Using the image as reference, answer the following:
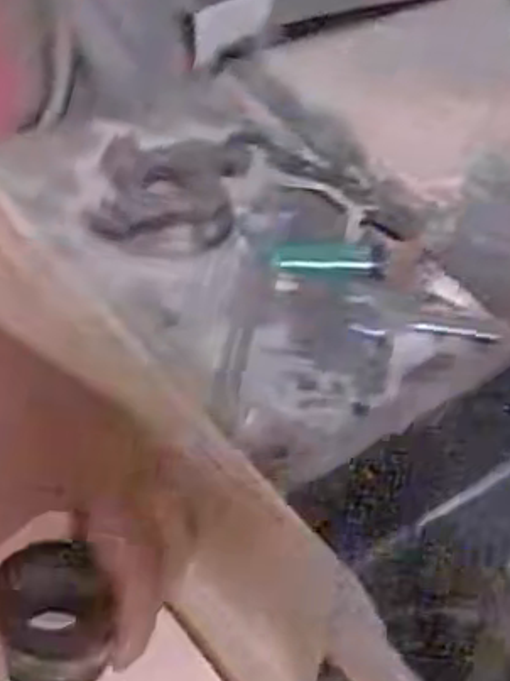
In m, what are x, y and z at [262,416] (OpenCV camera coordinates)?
(0.004, 0.044, 0.600)

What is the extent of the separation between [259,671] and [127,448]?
0.12 metres

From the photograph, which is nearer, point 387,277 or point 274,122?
point 387,277

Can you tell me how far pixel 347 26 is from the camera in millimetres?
869

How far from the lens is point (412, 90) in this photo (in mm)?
820

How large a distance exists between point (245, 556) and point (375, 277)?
0.32m

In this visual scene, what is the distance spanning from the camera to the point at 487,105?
79.9 cm

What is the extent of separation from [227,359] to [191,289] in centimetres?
5.9

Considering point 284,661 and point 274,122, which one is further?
point 274,122

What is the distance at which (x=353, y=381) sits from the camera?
2.024ft

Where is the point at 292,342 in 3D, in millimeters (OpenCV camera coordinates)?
(23, 1, 633)

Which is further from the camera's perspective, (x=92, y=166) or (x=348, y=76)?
(x=348, y=76)

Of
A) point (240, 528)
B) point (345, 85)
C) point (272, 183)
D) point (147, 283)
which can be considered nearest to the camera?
point (240, 528)

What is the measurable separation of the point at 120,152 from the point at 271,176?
4.12 inches

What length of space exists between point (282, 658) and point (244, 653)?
1.8 cm

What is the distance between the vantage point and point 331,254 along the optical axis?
689 millimetres

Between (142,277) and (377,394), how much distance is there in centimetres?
16.6

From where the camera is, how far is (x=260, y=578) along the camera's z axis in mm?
394

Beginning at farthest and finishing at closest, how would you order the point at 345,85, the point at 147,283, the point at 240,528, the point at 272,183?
the point at 345,85
the point at 272,183
the point at 147,283
the point at 240,528

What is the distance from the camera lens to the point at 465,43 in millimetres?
858

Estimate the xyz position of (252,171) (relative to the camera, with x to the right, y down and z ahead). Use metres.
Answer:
(-0.002, -0.115, 0.731)

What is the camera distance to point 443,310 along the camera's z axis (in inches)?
25.73

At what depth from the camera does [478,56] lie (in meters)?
0.85
